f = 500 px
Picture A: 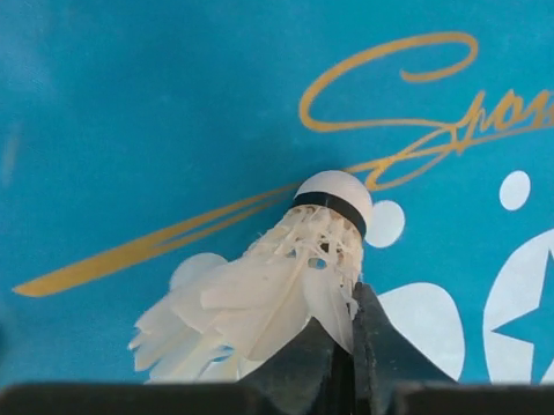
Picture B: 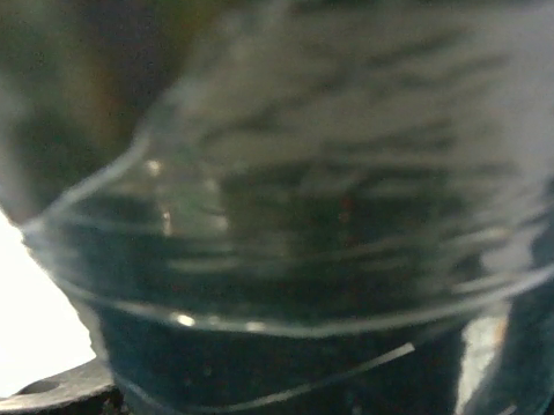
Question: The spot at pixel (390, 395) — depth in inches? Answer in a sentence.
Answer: The distance from the camera to the spot at pixel (390, 395) is 2.3 in.

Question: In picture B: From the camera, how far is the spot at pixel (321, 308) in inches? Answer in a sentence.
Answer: Looking through the camera, the spot at pixel (321, 308) is about 2.2 in away.

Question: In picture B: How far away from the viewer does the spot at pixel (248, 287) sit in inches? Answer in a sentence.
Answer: Along the camera's viewing axis, the spot at pixel (248, 287) is 2.2 in out.

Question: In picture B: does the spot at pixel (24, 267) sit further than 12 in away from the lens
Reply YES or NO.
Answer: YES

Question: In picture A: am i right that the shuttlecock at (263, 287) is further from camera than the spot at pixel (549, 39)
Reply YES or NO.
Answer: NO

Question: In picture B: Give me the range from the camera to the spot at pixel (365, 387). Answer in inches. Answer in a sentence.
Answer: In camera coordinates, the spot at pixel (365, 387) has a depth of 2.3 in.

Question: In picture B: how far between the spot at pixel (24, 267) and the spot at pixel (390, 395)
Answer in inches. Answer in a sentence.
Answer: The spot at pixel (24, 267) and the spot at pixel (390, 395) are 19.7 in apart.

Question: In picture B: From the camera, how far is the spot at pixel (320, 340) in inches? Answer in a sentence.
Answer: As far as I can tell, the spot at pixel (320, 340) is 2.2 in from the camera.

